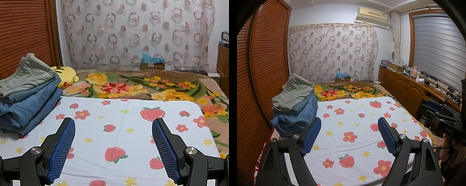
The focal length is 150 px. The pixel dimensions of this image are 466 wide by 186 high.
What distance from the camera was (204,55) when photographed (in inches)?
75.79

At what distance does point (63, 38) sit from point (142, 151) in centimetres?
232.8

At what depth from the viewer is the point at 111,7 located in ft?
6.453

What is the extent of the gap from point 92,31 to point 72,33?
0.317 metres

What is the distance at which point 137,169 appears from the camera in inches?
12.18

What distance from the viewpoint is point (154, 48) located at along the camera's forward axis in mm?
2093

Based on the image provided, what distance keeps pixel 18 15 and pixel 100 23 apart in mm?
1412

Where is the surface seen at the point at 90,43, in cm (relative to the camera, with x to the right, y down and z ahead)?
(-35.4, -71.5, 224.9)

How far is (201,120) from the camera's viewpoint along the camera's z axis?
0.433 metres

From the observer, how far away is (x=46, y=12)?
113.7 centimetres

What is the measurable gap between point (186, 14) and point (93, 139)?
2.073 m

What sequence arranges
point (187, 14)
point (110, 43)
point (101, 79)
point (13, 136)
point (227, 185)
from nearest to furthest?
1. point (227, 185)
2. point (13, 136)
3. point (101, 79)
4. point (187, 14)
5. point (110, 43)

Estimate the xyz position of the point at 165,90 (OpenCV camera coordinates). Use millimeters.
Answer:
(391, -19, 1193)

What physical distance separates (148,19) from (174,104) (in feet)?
5.786

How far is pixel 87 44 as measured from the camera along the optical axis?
2258mm

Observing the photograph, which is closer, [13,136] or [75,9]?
[13,136]

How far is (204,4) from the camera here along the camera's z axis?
5.437 feet

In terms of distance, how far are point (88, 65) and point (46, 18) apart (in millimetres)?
1279

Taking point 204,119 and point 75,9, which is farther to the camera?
point 75,9

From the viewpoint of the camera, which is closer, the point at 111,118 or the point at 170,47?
the point at 111,118

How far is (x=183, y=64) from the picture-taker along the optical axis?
2.055 m

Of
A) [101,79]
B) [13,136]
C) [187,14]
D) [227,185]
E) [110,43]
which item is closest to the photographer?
[227,185]

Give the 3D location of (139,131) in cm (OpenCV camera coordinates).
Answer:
(6.8, 10.4, 42.4)
